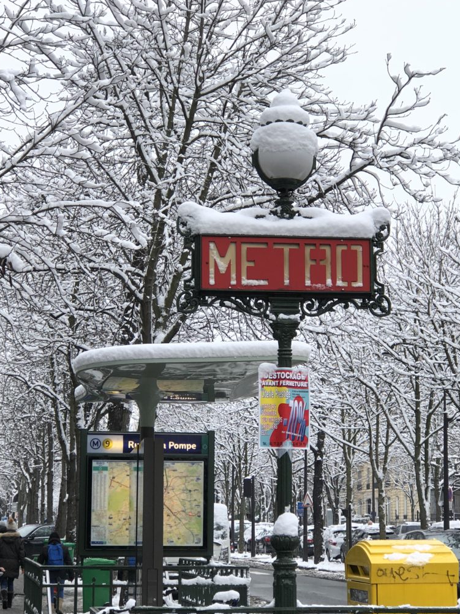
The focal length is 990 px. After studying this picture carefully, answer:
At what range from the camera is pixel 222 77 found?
16714mm

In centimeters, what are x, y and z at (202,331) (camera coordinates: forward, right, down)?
(2056, -57, 50)

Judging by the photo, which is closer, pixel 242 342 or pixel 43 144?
pixel 242 342

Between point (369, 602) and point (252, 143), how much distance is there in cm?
487

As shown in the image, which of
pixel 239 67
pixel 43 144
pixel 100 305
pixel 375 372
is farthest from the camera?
pixel 375 372

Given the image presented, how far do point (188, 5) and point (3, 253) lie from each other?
244 inches

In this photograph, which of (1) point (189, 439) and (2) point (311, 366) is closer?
(1) point (189, 439)

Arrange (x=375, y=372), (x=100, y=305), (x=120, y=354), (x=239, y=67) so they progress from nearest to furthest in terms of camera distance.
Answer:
(x=120, y=354) → (x=239, y=67) → (x=100, y=305) → (x=375, y=372)

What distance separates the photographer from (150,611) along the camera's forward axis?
642 cm

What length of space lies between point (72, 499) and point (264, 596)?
995 cm

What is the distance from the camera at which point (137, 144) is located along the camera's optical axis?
50.2 ft

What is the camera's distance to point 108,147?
1611cm

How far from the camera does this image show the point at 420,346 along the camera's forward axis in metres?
26.7

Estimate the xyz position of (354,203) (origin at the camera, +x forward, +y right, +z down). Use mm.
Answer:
(15974, 2009, -1668)

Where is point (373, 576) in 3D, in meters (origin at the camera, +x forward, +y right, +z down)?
(9.64, 1.40, 2.63)

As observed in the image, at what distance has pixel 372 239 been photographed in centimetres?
748

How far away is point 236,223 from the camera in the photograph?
23.8ft

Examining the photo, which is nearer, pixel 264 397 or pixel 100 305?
pixel 264 397

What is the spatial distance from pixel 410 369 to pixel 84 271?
64.0ft

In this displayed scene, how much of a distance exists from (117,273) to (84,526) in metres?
4.07

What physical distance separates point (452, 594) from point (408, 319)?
19.5m

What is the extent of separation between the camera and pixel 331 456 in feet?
201

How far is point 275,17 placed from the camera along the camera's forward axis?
50.4 feet
